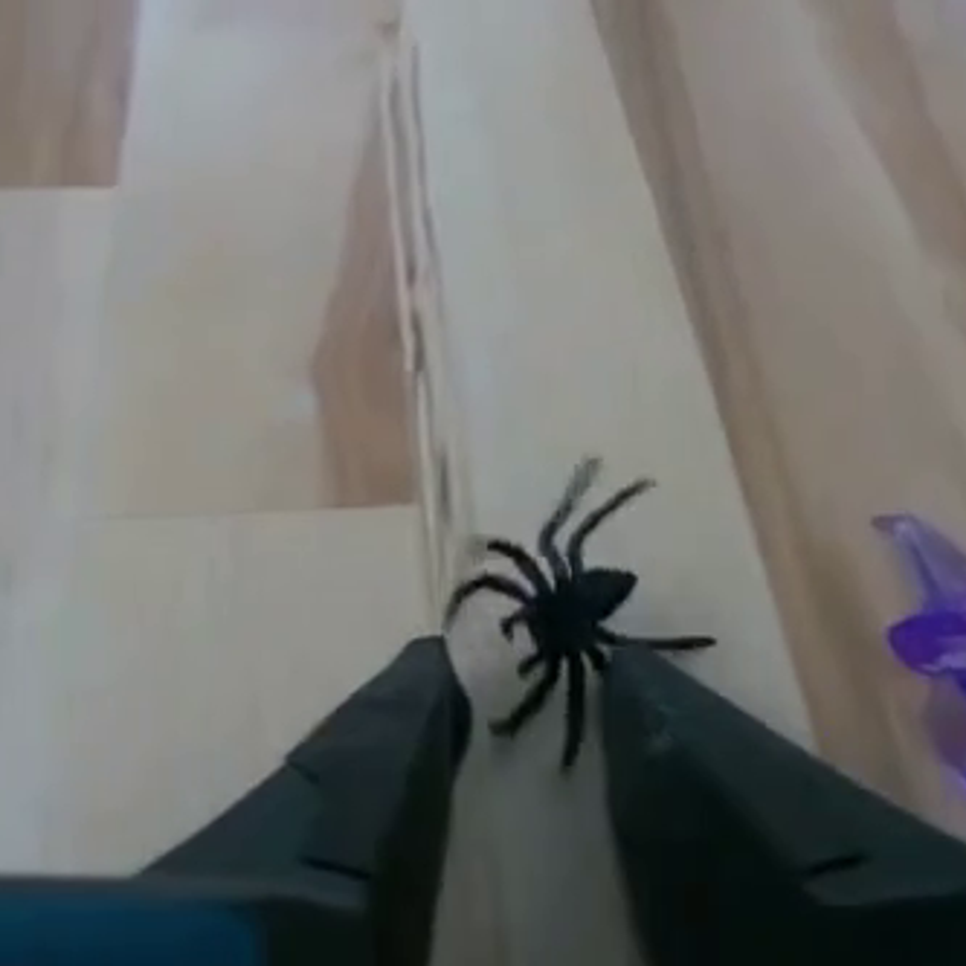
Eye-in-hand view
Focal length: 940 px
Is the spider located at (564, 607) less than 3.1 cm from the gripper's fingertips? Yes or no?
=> yes
